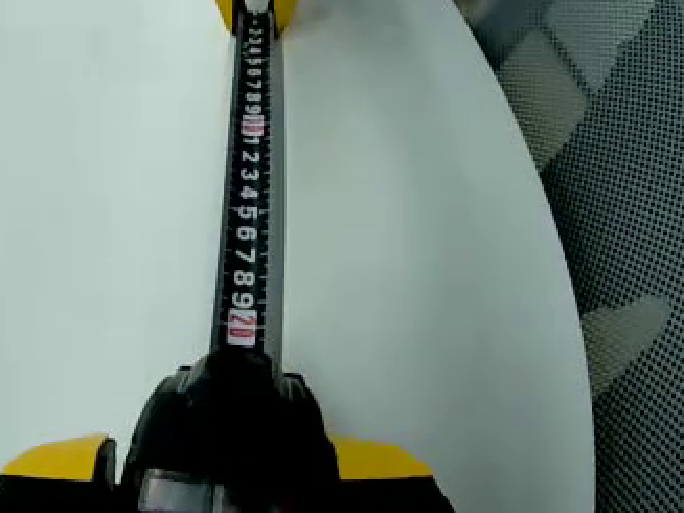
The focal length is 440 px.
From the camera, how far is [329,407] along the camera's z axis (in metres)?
0.169

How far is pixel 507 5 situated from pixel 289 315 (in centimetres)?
28.1

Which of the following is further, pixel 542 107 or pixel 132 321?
pixel 542 107

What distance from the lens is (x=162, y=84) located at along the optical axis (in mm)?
232

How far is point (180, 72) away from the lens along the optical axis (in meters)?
0.239

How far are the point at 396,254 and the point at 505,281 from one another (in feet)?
0.191

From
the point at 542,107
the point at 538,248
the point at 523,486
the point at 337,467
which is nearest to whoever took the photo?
the point at 337,467

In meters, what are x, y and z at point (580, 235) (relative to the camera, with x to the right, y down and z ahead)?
(0.149, -0.010, 0.244)

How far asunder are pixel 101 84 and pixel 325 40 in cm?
14.9

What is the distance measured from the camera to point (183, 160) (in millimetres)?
209

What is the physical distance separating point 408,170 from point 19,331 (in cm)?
20.5

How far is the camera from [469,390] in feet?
0.598

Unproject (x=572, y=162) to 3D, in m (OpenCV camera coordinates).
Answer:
(0.151, -0.056, 0.253)

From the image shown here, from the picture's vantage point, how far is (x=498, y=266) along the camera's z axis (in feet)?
0.698

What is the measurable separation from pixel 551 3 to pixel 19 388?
0.390 meters

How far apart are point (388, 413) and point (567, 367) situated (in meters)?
0.098

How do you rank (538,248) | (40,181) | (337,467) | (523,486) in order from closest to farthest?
(337,467), (523,486), (40,181), (538,248)

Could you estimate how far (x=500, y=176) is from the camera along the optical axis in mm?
240

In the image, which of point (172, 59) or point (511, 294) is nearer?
point (511, 294)

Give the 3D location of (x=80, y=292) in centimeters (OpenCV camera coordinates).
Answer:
(-11.2, 1.7, 16.8)

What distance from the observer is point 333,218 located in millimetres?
208

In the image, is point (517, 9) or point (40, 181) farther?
point (517, 9)

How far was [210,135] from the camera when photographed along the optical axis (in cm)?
21.9
